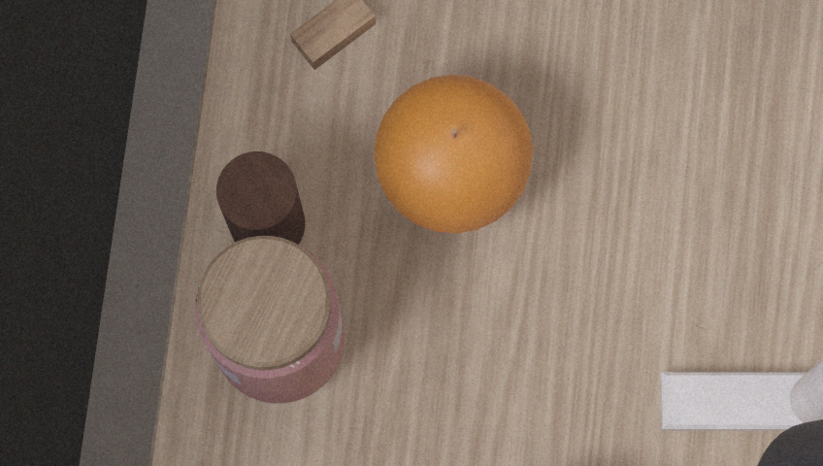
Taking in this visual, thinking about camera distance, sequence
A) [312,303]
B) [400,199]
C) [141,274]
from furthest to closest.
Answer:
[141,274] > [400,199] > [312,303]

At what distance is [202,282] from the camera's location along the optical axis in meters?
1.110

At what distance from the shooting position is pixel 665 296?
1.228m

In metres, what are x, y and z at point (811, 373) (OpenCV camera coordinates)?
(0.197, 0.069, 1.138)

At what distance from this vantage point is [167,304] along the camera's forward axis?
2068mm

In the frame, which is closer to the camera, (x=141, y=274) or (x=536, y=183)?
(x=536, y=183)

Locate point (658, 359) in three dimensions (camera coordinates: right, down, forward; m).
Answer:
(0.131, 0.067, 1.221)

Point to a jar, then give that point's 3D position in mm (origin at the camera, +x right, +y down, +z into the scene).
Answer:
(271,318), at (-67, 41, 1105)

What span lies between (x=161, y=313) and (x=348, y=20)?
0.864 metres

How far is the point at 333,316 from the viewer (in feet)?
3.687

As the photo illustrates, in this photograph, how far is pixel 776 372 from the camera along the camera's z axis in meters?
1.209

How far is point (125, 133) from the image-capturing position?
208.9 cm

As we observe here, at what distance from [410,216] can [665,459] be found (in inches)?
7.31

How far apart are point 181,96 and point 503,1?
88.5 centimetres

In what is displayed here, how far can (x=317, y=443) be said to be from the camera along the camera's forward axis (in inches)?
47.77

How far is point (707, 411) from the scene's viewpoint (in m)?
1.203

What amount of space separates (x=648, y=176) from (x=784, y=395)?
0.454ft
